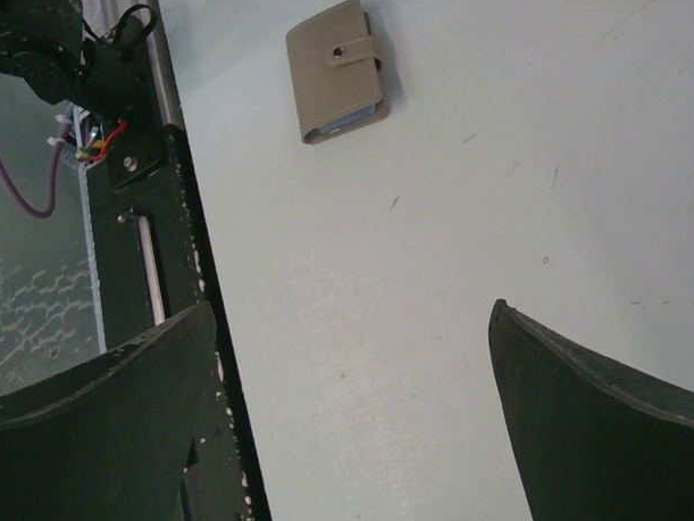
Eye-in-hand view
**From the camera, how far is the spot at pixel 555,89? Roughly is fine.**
34 cm

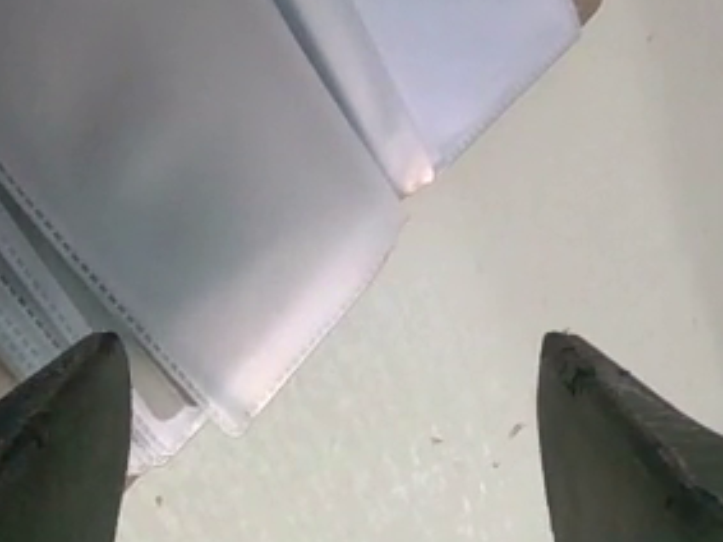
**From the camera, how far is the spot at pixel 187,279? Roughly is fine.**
17 cm

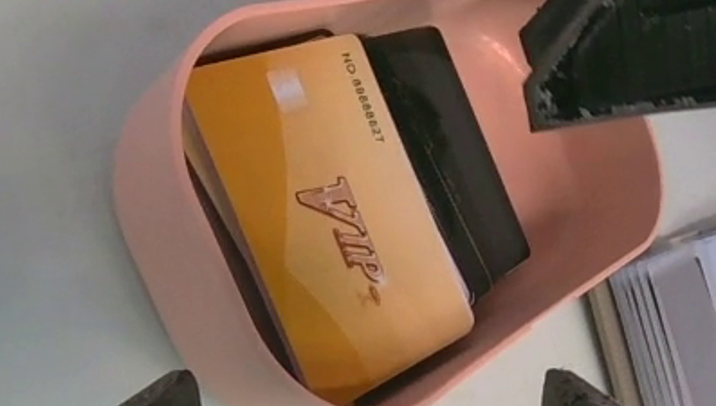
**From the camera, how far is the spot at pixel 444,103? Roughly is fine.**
26 cm

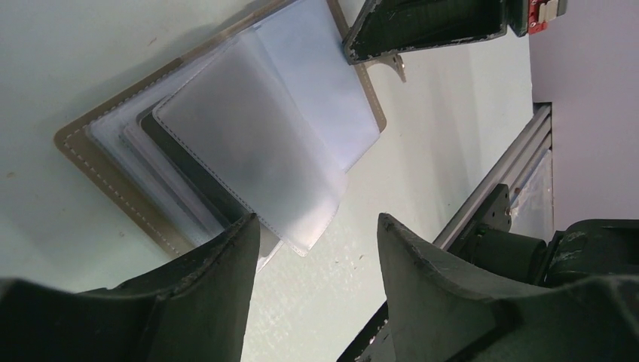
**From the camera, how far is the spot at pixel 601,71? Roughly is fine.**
45 cm

